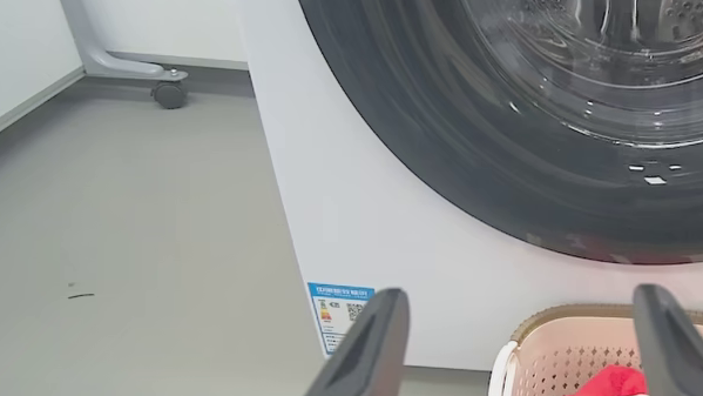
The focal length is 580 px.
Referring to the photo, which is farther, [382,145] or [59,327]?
[59,327]

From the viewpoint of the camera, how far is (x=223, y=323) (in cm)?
71.2

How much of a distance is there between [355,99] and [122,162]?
28.49 inches

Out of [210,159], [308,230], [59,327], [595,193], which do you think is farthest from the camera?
[210,159]

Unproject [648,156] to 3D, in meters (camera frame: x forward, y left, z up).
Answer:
(0.369, -0.205, 0.028)

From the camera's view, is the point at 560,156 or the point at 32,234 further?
the point at 32,234

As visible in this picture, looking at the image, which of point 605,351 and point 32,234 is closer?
point 605,351

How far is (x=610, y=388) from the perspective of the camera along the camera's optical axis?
1.429 feet

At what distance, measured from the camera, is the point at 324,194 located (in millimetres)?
495

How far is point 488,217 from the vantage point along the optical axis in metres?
0.41

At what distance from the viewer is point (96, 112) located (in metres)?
1.19

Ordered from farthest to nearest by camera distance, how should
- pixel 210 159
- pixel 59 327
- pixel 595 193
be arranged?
pixel 210 159 > pixel 59 327 > pixel 595 193

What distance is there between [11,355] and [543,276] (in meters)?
0.58

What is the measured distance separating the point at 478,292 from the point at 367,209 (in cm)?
12.5

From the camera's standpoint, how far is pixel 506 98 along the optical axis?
0.40 m

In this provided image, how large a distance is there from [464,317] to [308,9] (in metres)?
0.31

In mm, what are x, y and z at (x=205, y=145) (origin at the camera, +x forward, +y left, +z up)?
(1060, 233, 86)

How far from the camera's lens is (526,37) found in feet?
1.30

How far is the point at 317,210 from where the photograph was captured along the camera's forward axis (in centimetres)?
50.9

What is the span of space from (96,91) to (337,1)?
1.02m

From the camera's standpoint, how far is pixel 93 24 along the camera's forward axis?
1150 millimetres

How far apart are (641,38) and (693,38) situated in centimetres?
3.7

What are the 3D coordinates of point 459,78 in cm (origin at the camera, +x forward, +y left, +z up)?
(39.1, -7.3, 8.1)
